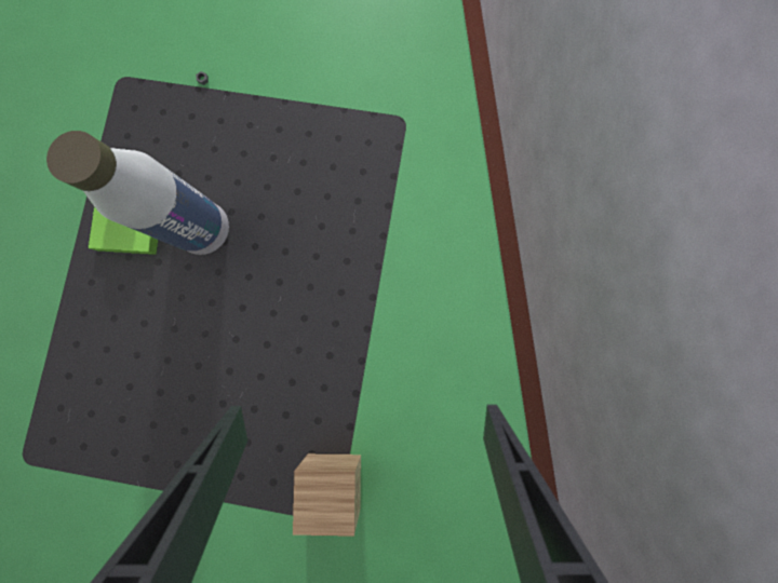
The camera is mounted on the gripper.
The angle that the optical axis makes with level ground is 83 deg.
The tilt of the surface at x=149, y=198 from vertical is 21 deg.
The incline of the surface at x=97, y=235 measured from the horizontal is 0 deg.
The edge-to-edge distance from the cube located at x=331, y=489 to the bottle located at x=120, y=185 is 0.19 meters.
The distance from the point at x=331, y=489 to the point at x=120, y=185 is 0.24 meters.
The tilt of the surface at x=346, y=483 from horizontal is 0 deg.
